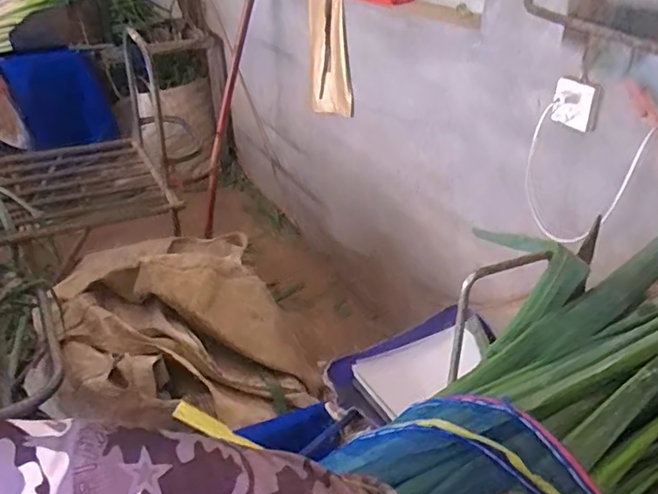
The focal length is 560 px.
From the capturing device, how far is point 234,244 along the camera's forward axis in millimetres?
2389

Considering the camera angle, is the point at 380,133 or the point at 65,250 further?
the point at 65,250

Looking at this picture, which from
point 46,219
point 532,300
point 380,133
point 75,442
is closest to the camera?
point 75,442

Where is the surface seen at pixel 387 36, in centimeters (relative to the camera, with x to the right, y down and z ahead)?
(17.4, -63.2, 168.3)

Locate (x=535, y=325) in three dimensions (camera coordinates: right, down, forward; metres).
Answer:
(0.200, 0.077, 0.544)

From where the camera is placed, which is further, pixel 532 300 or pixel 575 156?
pixel 575 156

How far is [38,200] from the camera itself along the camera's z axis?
8.634 ft

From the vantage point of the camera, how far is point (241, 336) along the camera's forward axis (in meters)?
1.826

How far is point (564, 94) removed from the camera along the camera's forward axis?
1.081 m

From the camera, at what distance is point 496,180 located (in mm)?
1481

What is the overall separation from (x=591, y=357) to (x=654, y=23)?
265 mm

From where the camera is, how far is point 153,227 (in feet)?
8.104

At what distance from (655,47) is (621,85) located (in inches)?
29.39

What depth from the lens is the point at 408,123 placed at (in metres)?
1.750

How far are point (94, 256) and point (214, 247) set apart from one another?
49.1cm

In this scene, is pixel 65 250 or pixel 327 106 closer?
pixel 327 106

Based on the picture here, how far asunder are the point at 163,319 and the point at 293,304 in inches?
31.89

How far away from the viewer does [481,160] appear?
1.505 meters

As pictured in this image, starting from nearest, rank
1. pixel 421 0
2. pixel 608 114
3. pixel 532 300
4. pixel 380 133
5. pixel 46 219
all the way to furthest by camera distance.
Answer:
pixel 532 300 → pixel 608 114 → pixel 421 0 → pixel 380 133 → pixel 46 219

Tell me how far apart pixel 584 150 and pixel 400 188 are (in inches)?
32.44

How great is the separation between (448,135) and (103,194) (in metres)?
1.771

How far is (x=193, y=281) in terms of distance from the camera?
1.839 metres

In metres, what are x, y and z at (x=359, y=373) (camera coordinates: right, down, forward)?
(0.045, 0.183, 0.807)
